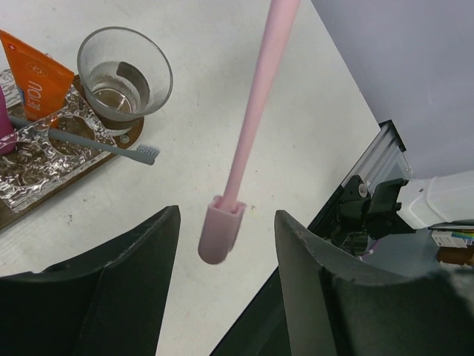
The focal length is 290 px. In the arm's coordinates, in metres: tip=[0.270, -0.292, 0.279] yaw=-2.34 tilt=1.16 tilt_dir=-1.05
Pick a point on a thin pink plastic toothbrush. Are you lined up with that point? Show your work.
Thin pink plastic toothbrush: pixel (224, 214)
Going straight down, the gripper lands at: (122, 228)
Gap right in the picture ≈ -0.013 m (as if seen from straight overhead; perspective puts the point's pixel right of the landing spot)
Gap up in the picture ≈ -0.002 m
Picture right, in the arm's axes = (cos(yaw), sin(yaw)) = (cos(-2.34), sin(-2.34)) = (-0.696, -0.718)
Picture up, in the arm's axes = (-sin(yaw), cos(yaw)) = (0.718, -0.696)
Move = gap right × picture right + gap up × picture up = -0.013 × (-0.696, -0.718) + (-0.002) × (0.718, -0.696) = (0.008, 0.011) m
New position = tip + move = (0.270, -0.292) + (0.008, 0.011) = (0.278, -0.281) m
Length of the move = √(0.008² + 0.011²) = 0.014 m
Lined up (within 0.02 m)? 0.014 < 0.02, so yes
